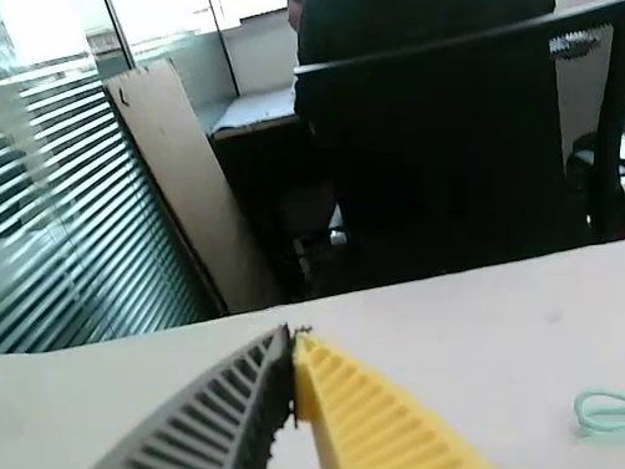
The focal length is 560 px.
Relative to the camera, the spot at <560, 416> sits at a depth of 39 cm.
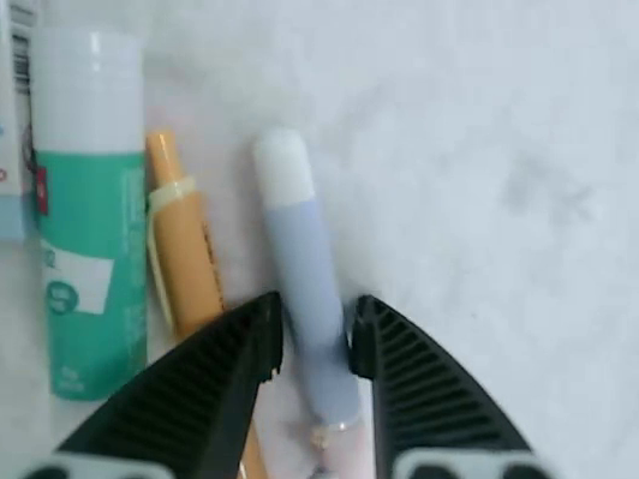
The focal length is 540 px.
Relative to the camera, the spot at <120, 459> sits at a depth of 8 cm.
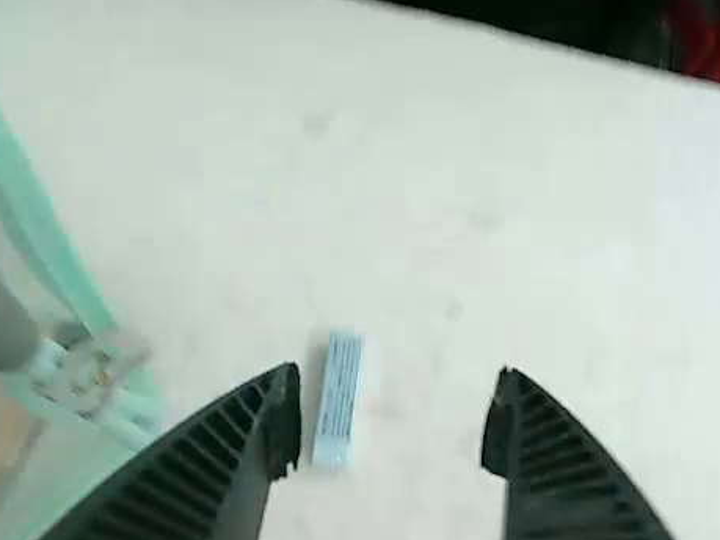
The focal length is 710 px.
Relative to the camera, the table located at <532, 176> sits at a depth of 42 cm.
